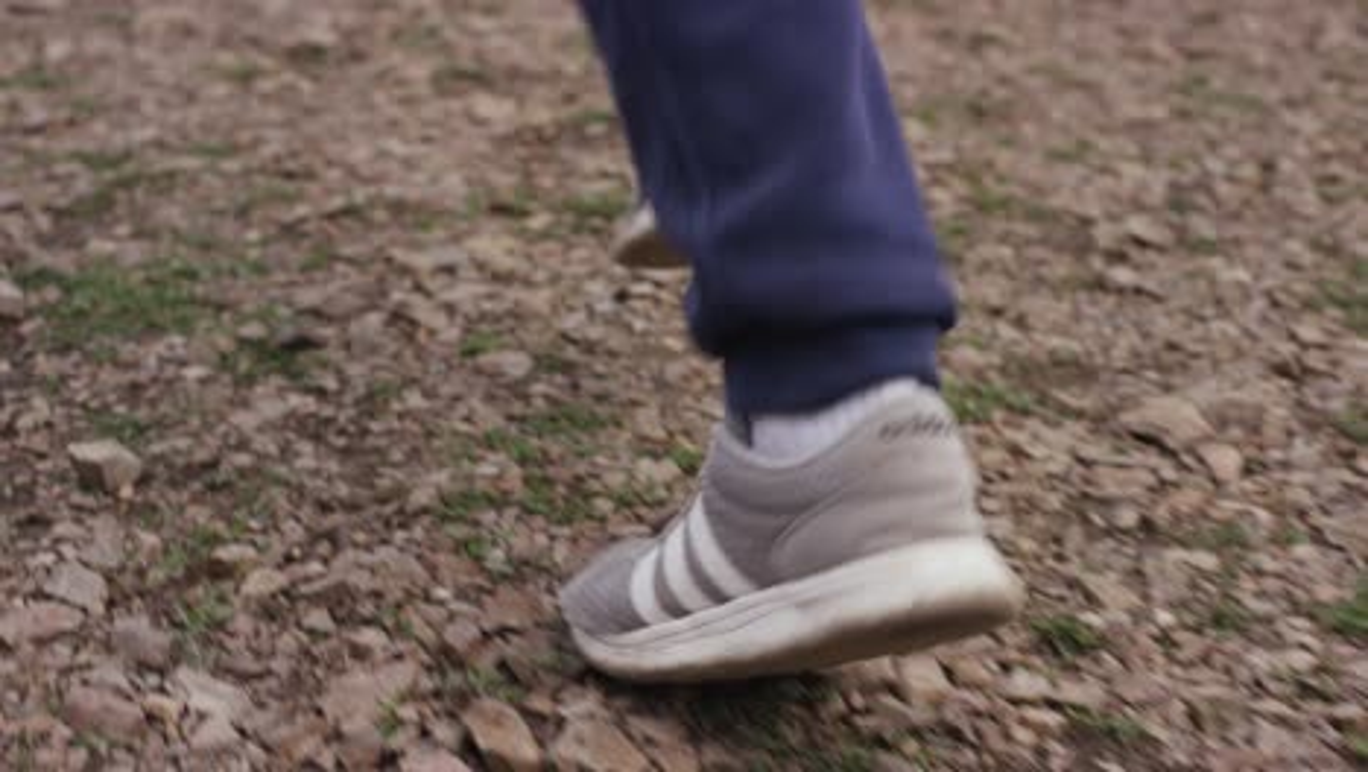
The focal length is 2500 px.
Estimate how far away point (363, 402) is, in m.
2.06
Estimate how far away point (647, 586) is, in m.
1.63
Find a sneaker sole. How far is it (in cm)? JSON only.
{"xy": [825, 615], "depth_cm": 149.1}
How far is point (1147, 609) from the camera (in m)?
1.83
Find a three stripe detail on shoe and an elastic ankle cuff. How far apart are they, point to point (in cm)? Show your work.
Three stripe detail on shoe: at (685, 571), depth ≈ 160.1 cm
Elastic ankle cuff: at (825, 366), depth ≈ 148.1 cm
Offset across the image ≈ 15.4 cm
Depth offset = 160.1 - 148.1 = 12.0 cm
Straight-line distance = √(offset across the image² + depth offset²) = √(15.4² + 12.0²) = 19.5 cm
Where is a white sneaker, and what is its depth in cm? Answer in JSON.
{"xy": [802, 562], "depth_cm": 151.5}
